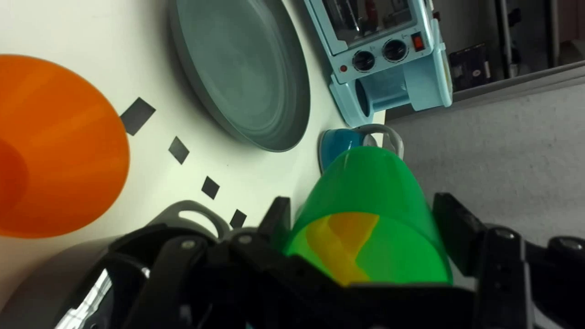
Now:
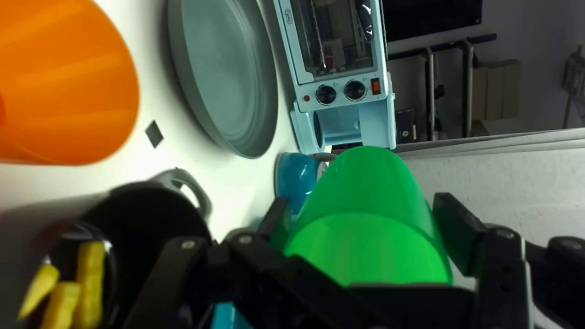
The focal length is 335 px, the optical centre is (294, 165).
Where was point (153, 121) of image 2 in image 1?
[176, 138]
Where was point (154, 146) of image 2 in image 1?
[181, 162]
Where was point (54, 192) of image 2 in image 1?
[88, 230]
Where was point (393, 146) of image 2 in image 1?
[447, 102]
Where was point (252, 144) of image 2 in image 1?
[286, 133]
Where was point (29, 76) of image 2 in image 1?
[33, 139]
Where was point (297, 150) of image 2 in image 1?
[342, 123]
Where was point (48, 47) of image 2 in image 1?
[36, 114]
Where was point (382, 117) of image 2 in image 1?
[430, 74]
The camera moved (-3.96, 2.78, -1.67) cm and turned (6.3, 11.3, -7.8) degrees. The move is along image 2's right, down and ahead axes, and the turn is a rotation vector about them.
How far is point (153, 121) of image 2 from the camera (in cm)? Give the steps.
In image 1: (176, 138)
Lens distortion: small
With the camera's turn undone = (176, 138) rotated by (-6.3, -11.3, 7.8) degrees = (99, 152)
Shift in x = 99 − 153 = -54 px
Pixels from centre = 99 − 294 = -195 px
Depth = (focal length × move right − pixels from centre × move ahead) ÷ shift = (335 × (-3.96) − (-195) × (-1.67)) ÷ (-54) = (-1326.6 − 325.65) ÷ (-54) = -1652.25 ÷ (-54) = 30.6 cm
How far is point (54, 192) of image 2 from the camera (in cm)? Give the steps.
In image 1: (88, 230)
Lens distortion: small
With the camera's turn undone = (88, 230) rotated by (-6.3, -11.3, 7.8) degrees = (-36, 244)
Shift in x = -36 − 54 = -90 px
Pixels from centre = -36 − 294 = -330 px
Depth = (focal length × move right − pixels from centre × move ahead) ÷ shift = (335 × (-3.96) − (-330) × (-1.67)) ÷ (-90) = (-1326.6 − 551.1) ÷ (-90) = -1877.7 ÷ (-90) = 20.9 cm
